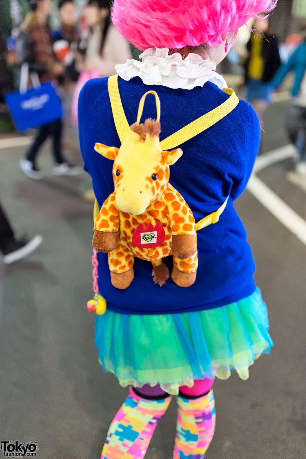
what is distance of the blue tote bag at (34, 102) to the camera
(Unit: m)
Roughly 3.39 meters
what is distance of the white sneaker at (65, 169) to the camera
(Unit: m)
Roughly 4.01 meters
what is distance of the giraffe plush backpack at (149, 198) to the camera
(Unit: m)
Roughly 1.17 meters
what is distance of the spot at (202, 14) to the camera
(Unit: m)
Roughly 1.19 meters
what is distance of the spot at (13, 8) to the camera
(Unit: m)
Roughly 5.09 meters
